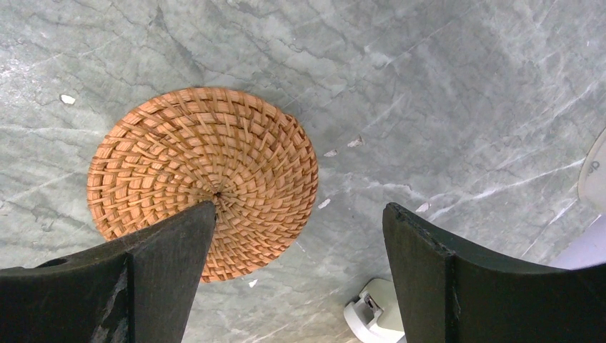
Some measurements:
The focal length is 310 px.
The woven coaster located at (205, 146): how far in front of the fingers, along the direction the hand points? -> 1.6 centimetres
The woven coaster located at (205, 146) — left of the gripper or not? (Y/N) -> Y
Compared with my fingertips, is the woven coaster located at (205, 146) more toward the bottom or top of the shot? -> top
